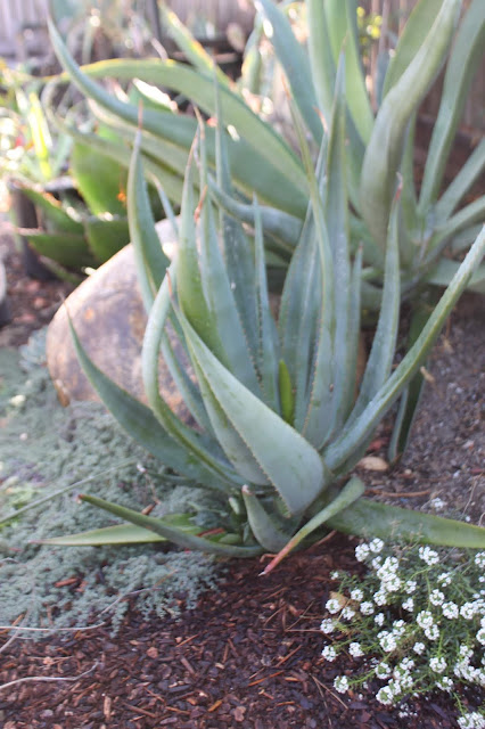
The thick fleshy leaf seen at [186, 136] appears at a camera distance of 1.46m.
